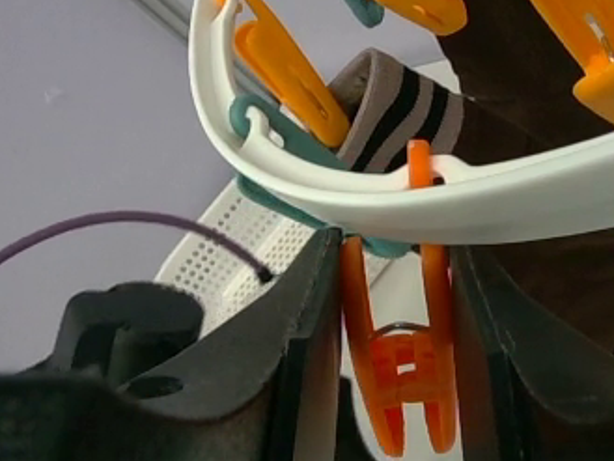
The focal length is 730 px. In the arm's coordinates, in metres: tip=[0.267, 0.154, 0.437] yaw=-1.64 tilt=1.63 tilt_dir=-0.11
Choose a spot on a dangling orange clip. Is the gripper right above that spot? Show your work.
Dangling orange clip: pixel (404, 381)
Where the gripper would land: (398, 250)
Error right in the image: about -0.009 m
Error up in the image: about -0.020 m
Image right, in the arm's axes = (cos(yaw), sin(yaw)) = (cos(-1.64), sin(-1.64)) = (-0.069, -0.998)
Image up, in the arm's axes = (-sin(yaw), cos(yaw)) = (0.998, -0.069)
Move = error right * image right + error up * image up = -0.009 * (-0.069, -0.998) + (-0.020) * (0.998, -0.069) = (-0.019, 0.010) m
New position = tip + move = (0.267, 0.154) + (-0.019, 0.010) = (0.248, 0.164) m
Distance to move = sqrt((-0.019)^2 + 0.010^2) = 0.021 m
Lined up (within 0.02 m)? 0.021 >= 0.02, so no
